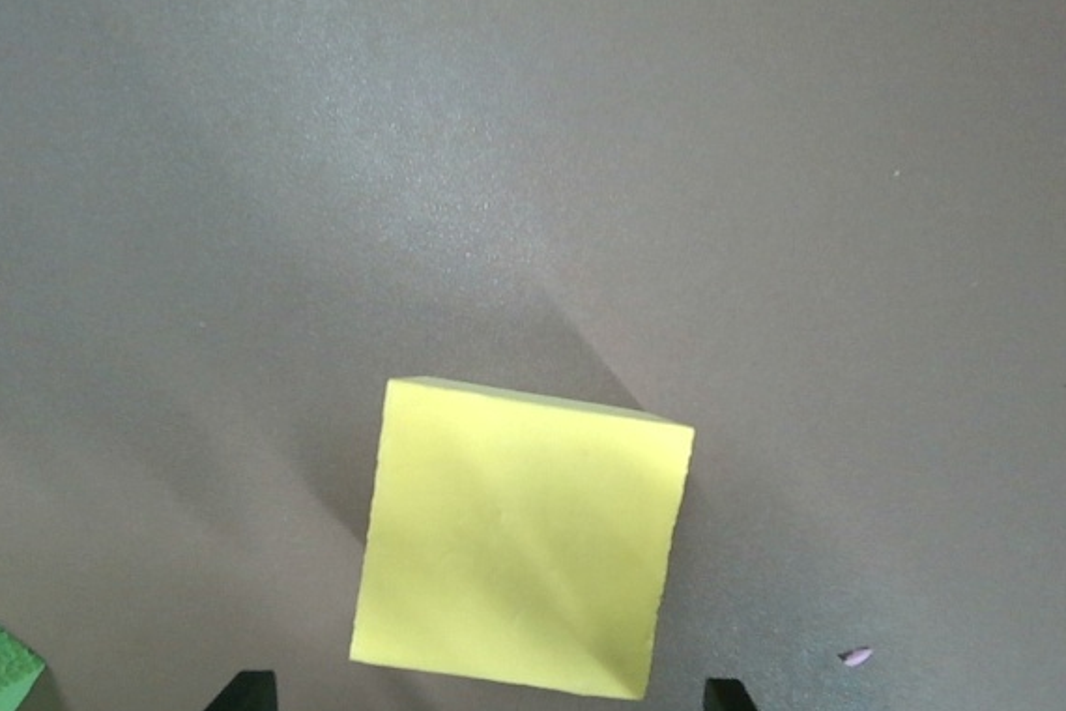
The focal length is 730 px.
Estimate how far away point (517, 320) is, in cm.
20.5
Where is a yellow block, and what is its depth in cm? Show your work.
Position in the image: (524, 515)
Edge pixels: (370, 516), (666, 559)
Span in pixels = sqrt((666 - 370)^2 + (559 - 516)^2) = 299 px
Real span ≈ 6.2 cm
Distance from the camera = focal length * real span / span in pixels = 730 * 6.2 / 299 = 15.1 cm
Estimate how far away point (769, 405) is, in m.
0.207
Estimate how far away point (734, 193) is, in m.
0.202
